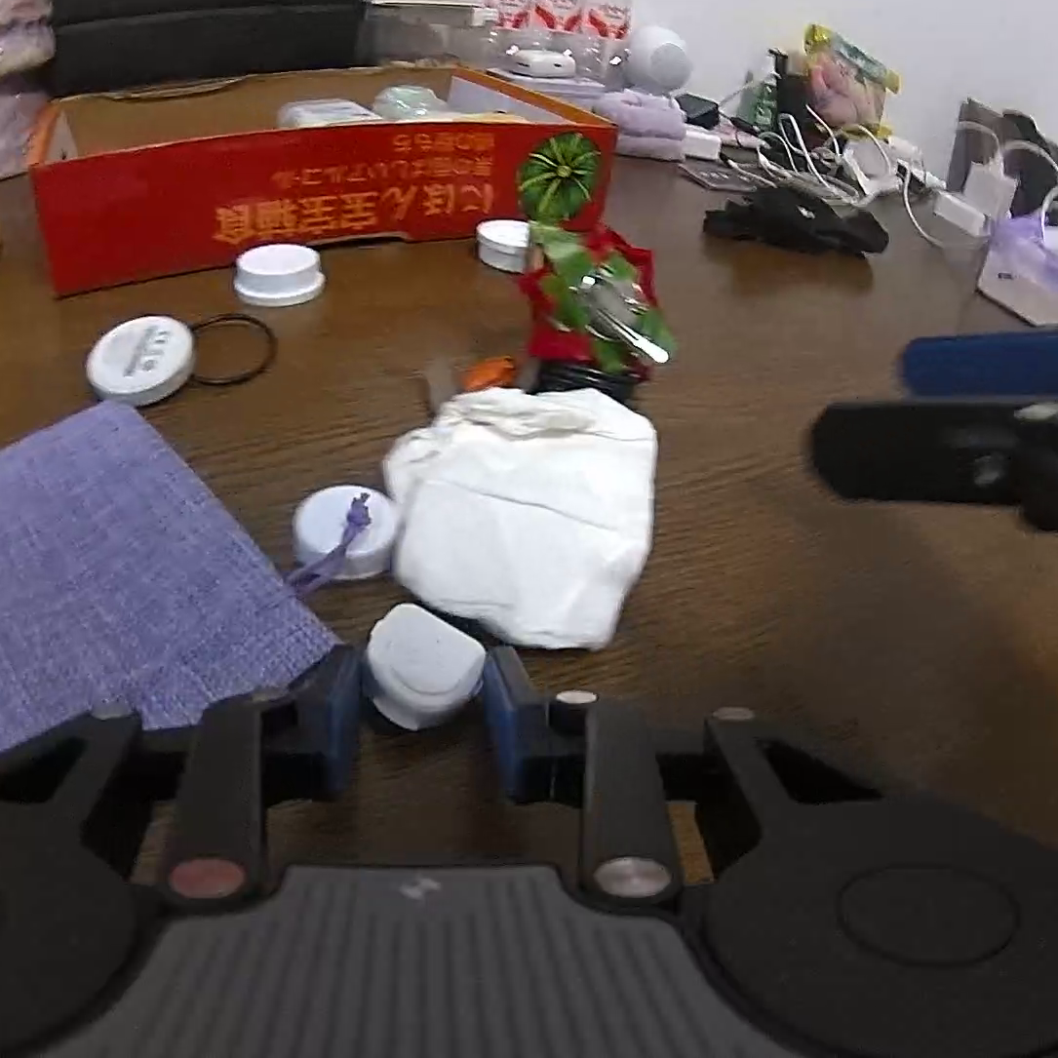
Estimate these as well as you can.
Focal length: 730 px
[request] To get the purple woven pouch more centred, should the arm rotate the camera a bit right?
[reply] no
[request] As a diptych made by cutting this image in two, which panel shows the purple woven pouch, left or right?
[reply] left
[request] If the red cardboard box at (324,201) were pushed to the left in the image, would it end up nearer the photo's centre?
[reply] no
